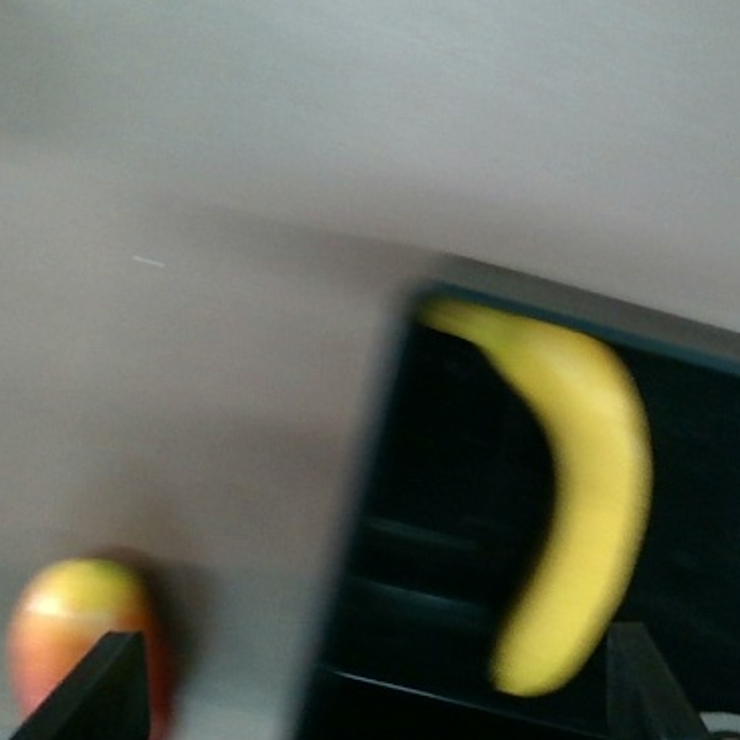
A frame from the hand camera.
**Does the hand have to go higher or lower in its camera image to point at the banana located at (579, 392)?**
Up.

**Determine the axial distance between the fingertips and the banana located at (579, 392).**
140 mm.

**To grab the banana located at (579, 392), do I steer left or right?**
Right.

